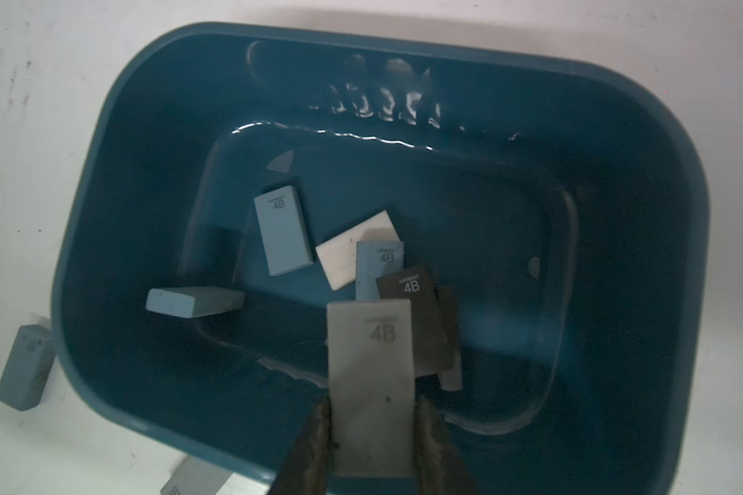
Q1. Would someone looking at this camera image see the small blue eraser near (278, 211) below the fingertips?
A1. No.

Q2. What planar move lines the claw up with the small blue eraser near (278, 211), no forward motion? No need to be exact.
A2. 0.05 meters to the left and 0.02 meters up should do it.

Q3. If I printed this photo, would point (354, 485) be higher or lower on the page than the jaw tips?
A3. Point (354, 485) is lower in the photo.

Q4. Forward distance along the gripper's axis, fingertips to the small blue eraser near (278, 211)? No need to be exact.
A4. 0.11 meters forward.

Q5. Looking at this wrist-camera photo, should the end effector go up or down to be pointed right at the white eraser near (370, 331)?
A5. That's a move up.

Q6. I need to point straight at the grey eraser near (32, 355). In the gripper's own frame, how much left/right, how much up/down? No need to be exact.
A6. The sideways and vertical offset from the gripper's axis to the grey eraser near (32, 355) is 0.22 meters to the left and 0.07 meters down.

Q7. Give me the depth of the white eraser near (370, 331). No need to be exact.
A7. 0.09 meters.

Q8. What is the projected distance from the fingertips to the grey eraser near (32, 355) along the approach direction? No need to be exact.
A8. 0.09 meters forward.

